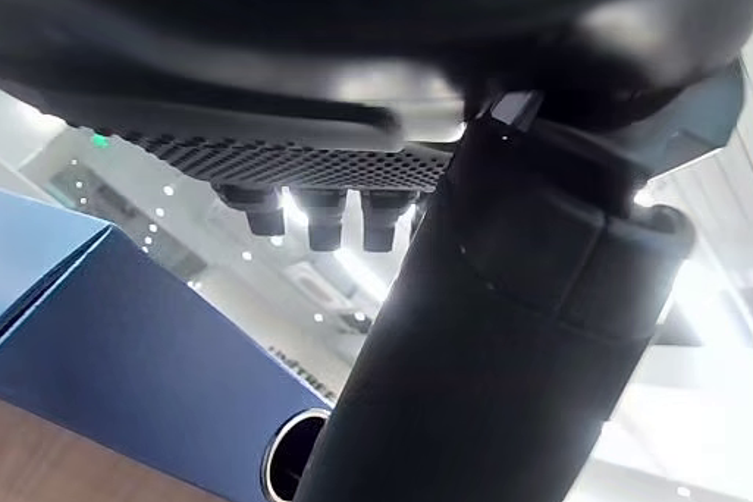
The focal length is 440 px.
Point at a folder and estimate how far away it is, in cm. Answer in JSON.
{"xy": [109, 363], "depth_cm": 15.5}
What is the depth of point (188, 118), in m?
0.05
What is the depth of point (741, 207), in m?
2.18
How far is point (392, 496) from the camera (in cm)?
5.9
